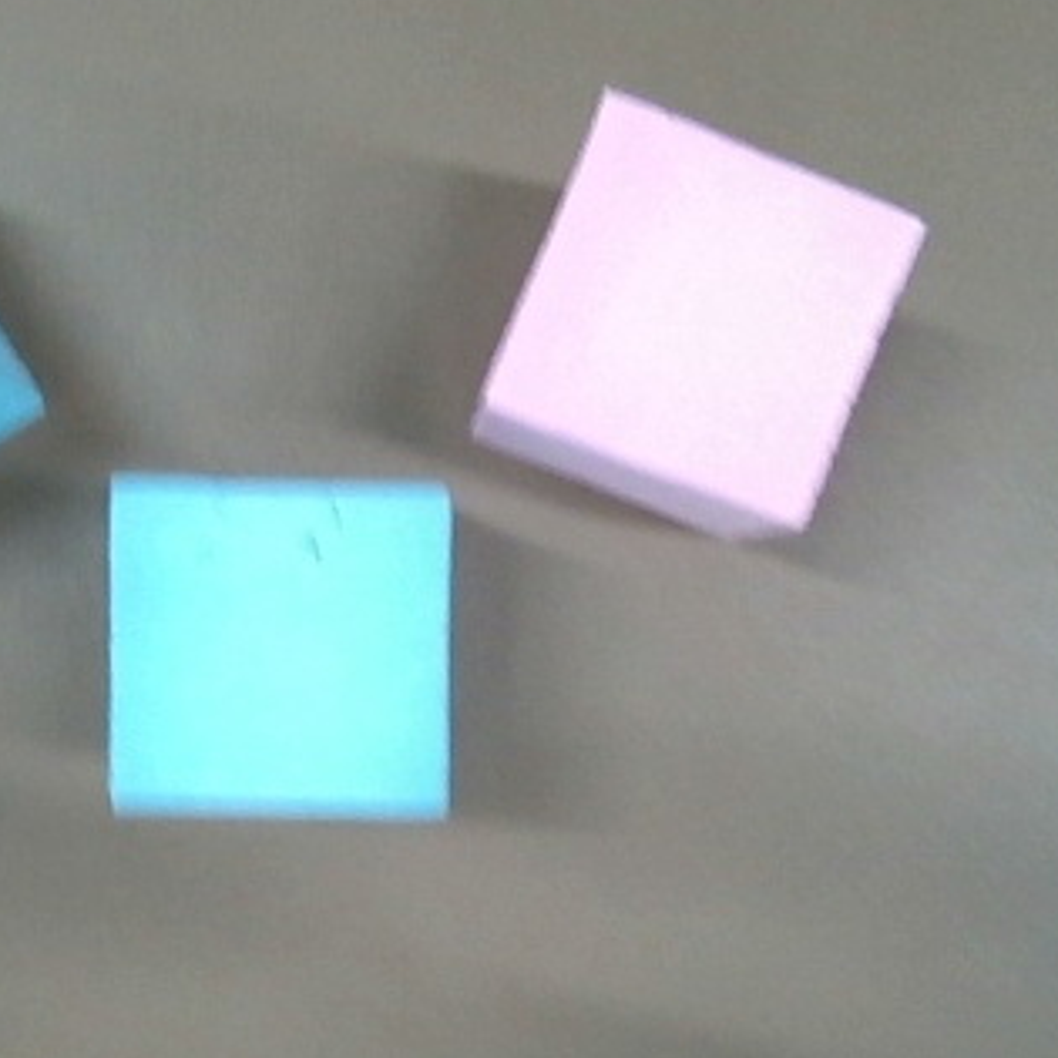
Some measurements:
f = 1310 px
Question: need width of the light blue block at (280,609)
(Unit: millimetres) Digits only.
Answer: 60

Question: what depth is the light blue block at (280,609) at
(Unit: millimetres) Digits only.
Answer: 233

Question: What's the distance between the pink block at (713,290) and the light blue block at (280,609), in millimetres? Digits only.
Answer: 96

